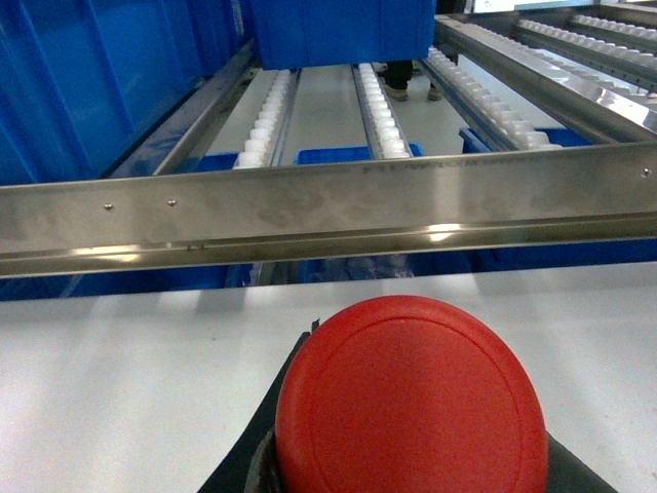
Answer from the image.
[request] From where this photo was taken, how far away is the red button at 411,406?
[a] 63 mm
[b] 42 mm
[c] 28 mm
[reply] a
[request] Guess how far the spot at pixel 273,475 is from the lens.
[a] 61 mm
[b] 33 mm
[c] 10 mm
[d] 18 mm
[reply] a
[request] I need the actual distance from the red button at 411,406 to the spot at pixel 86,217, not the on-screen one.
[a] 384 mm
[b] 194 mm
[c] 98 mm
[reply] a
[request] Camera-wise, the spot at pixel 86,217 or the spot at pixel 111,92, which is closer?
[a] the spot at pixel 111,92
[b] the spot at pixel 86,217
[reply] b
